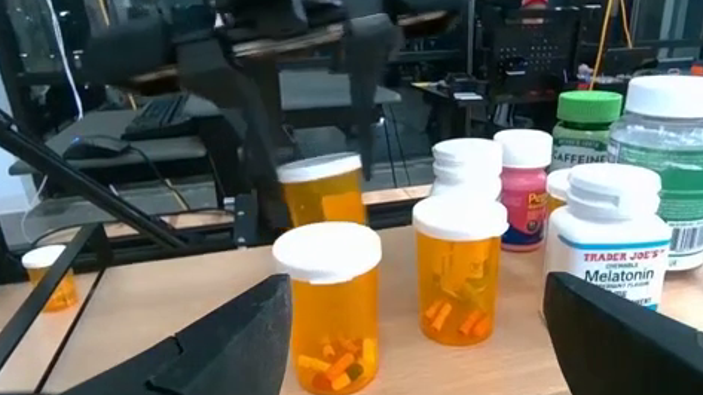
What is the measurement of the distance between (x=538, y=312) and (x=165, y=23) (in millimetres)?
253

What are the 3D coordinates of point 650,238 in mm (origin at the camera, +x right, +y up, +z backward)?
(133, -18, -205)

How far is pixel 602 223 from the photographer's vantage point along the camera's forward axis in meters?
0.21

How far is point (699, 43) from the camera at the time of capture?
139.36 inches

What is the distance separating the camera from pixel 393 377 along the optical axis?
21.9cm

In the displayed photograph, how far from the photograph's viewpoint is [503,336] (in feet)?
0.79

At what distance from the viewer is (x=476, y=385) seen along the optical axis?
209mm

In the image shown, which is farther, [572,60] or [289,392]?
[572,60]

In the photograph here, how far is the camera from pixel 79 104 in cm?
324.7

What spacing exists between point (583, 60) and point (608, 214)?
8.308 ft

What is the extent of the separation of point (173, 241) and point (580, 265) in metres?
0.56

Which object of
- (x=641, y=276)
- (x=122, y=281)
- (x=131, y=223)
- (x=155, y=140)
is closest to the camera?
(x=641, y=276)

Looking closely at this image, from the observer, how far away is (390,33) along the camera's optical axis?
10.87 inches

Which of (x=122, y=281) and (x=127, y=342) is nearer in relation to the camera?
(x=127, y=342)

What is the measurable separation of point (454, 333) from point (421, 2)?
0.584ft

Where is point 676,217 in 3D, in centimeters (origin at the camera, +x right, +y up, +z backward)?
(18.6, -1.1, -26.2)

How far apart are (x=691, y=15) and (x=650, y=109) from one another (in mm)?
4317

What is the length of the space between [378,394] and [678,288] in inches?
7.59

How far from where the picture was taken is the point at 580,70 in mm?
2381

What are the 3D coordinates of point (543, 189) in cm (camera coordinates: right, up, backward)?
(12.7, 0.5, -30.9)

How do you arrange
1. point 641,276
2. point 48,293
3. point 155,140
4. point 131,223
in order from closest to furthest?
1. point 641,276
2. point 48,293
3. point 131,223
4. point 155,140

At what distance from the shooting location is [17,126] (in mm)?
620

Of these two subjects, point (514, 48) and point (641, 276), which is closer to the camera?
point (641, 276)
